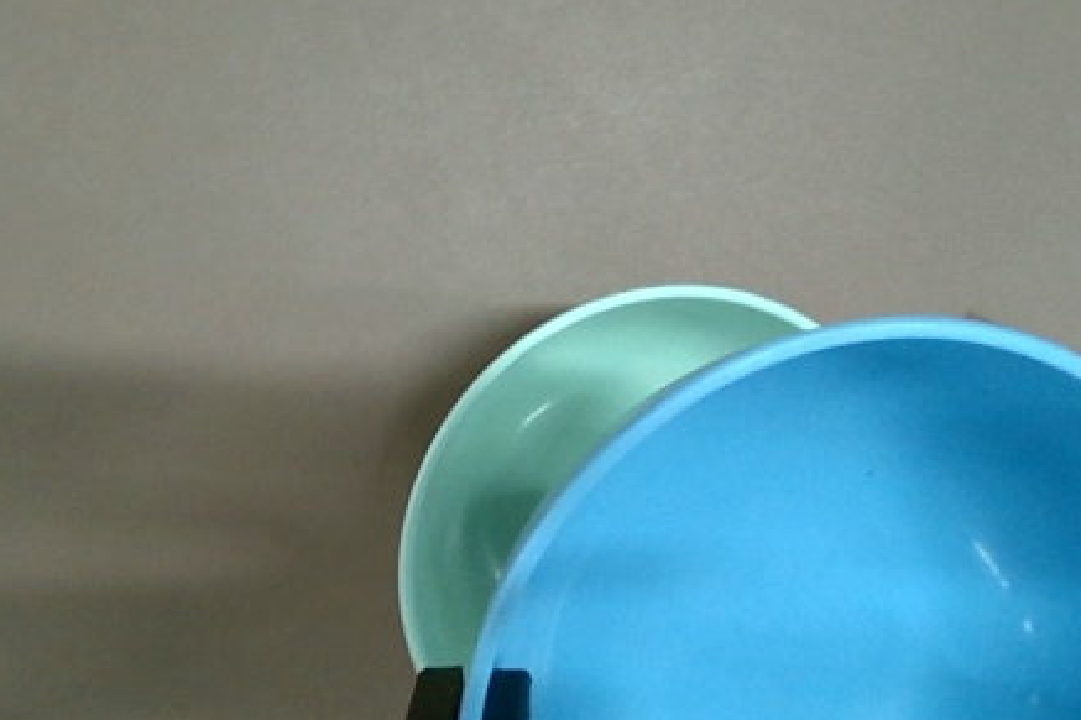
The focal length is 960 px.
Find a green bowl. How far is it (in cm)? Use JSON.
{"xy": [572, 377], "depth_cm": 25.6}
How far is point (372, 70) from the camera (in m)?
0.258
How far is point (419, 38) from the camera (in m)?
0.259
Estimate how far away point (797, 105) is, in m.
0.285
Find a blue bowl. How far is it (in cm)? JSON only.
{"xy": [904, 592], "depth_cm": 17.7}
